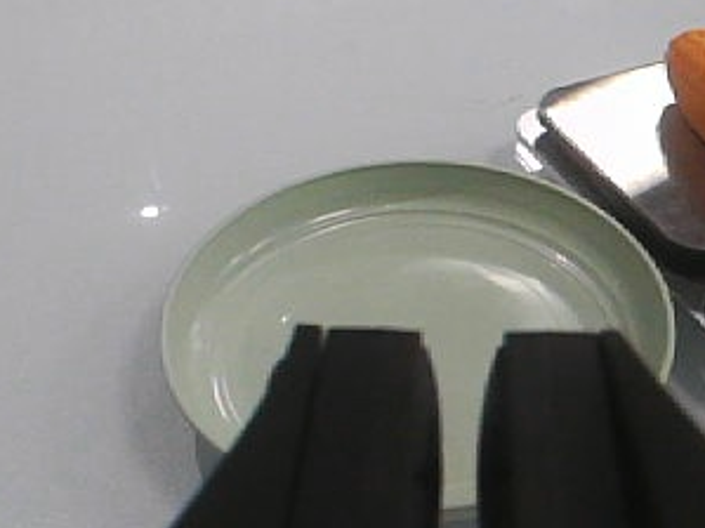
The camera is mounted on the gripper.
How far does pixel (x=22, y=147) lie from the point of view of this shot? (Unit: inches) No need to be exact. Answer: The camera is separated from pixel (x=22, y=147) by 24 inches.
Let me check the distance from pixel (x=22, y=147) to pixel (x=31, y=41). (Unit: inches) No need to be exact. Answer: A straight line from pixel (x=22, y=147) to pixel (x=31, y=41) would be 5 inches long.
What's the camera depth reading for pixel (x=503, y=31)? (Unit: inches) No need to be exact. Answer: In this image, the depth of pixel (x=503, y=31) is roughly 27 inches.
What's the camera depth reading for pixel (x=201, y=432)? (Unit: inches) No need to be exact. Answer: The distance between the camera and pixel (x=201, y=432) comes out to 16 inches.
